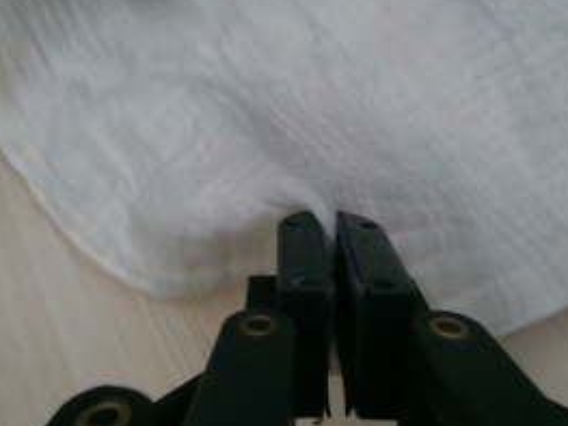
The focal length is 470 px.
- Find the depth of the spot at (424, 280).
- 15.4 centimetres
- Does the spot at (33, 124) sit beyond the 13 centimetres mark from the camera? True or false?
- true
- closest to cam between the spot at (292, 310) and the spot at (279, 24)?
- the spot at (292, 310)
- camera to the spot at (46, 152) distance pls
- 18.6 centimetres
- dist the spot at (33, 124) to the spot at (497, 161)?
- 18.7 centimetres
